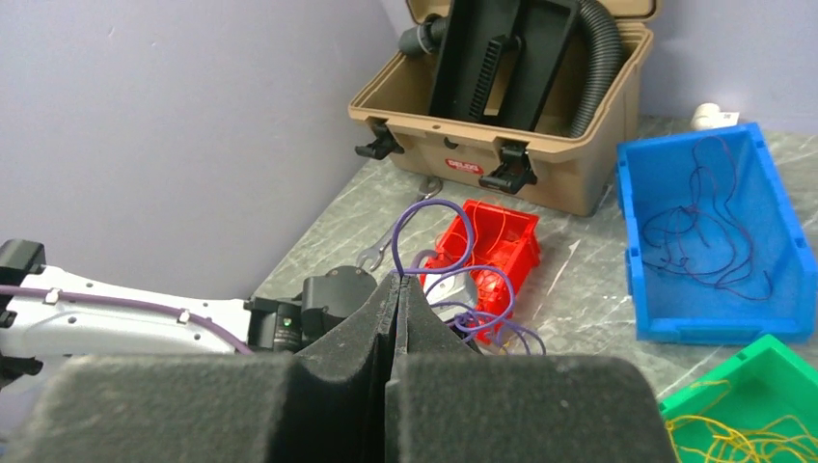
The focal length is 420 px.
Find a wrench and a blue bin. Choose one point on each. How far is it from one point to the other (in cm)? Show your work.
Wrench: at (430, 187), depth: about 80.1 cm
Blue bin: at (720, 260), depth: about 51.5 cm
Offset across the image: about 37.0 cm
Depth offset = 80.1 - 51.5 = 28.6 cm
Straight-line distance = sqrt(offset across the image^2 + depth offset^2) = sqrt(37.0^2 + 28.6^2) = 46.8 cm
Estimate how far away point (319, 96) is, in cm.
85.3
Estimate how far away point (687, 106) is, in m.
0.656
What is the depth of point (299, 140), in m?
0.847
